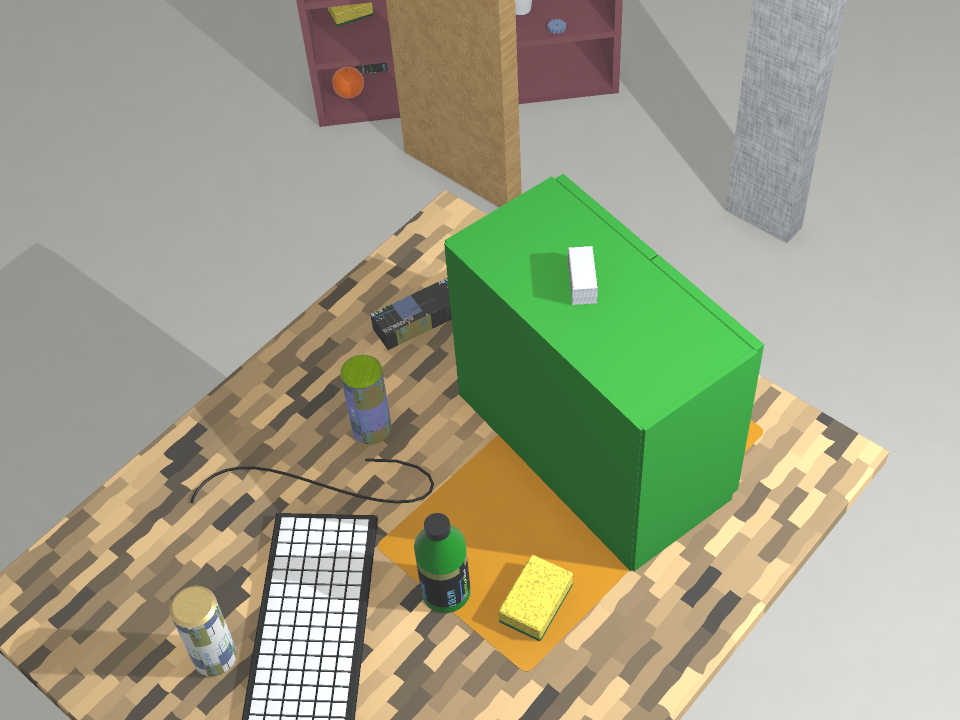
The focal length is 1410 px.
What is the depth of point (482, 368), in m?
1.795
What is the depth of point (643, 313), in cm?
160.1
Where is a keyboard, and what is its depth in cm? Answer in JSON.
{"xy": [312, 618], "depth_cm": 170.7}
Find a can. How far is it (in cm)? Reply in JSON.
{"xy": [366, 399], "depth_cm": 179.4}
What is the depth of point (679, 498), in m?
1.685
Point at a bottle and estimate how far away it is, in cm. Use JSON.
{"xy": [442, 565], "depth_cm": 163.2}
